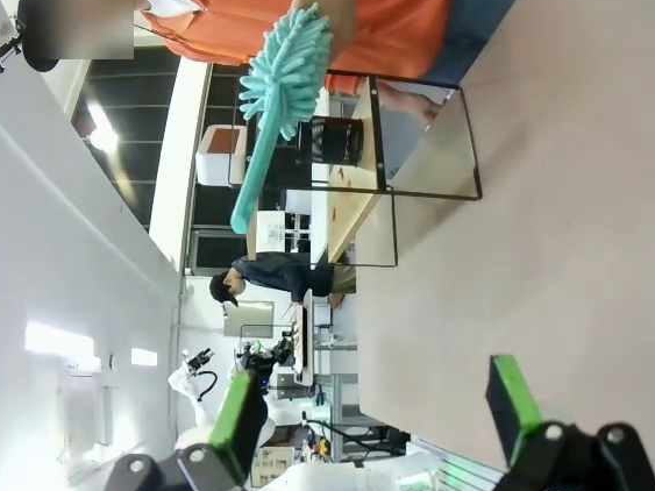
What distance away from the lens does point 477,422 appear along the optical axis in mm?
552

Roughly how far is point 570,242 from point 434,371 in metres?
0.397

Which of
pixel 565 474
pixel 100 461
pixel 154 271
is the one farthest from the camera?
pixel 154 271

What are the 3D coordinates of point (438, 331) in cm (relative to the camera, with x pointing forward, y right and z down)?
(71.3, 19.3, 14.8)

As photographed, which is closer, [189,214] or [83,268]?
[83,268]

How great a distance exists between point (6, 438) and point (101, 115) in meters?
5.074

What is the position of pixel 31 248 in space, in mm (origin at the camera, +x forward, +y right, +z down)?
(2155, -1802, 9)

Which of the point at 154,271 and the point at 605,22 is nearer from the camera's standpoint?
the point at 605,22

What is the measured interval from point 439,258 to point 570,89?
0.398 metres

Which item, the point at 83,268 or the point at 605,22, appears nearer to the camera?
the point at 605,22

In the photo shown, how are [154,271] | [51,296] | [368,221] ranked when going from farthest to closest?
[154,271], [51,296], [368,221]

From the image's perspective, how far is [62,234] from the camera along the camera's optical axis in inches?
100.83

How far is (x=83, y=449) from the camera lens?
8.601 ft

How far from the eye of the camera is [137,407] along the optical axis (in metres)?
4.069

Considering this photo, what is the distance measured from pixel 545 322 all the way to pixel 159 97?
21.543 ft

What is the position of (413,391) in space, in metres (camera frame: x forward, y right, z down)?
(0.809, 0.175, 0.293)

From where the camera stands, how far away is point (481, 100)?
57.9 centimetres

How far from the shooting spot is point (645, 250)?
29.0cm

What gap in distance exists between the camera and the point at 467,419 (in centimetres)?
58.2

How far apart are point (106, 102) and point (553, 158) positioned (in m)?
6.742

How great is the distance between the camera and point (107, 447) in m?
3.109

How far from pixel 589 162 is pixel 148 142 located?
632.8 centimetres

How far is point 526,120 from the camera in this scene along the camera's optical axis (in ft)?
1.539
